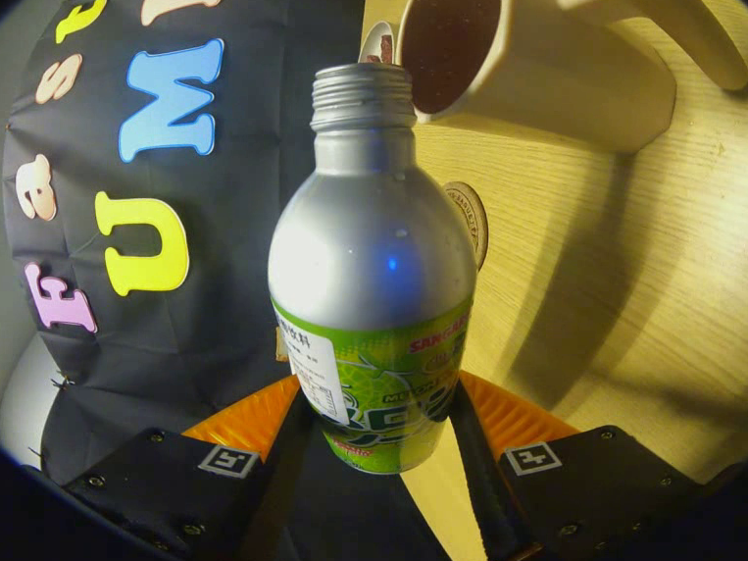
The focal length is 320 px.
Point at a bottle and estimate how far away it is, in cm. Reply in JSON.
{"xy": [371, 252], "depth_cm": 7.6}
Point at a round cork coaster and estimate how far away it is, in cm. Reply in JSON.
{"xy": [458, 190], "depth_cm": 27.8}
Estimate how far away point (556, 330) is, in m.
0.180
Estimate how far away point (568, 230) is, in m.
0.170
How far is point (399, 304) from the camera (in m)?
0.078
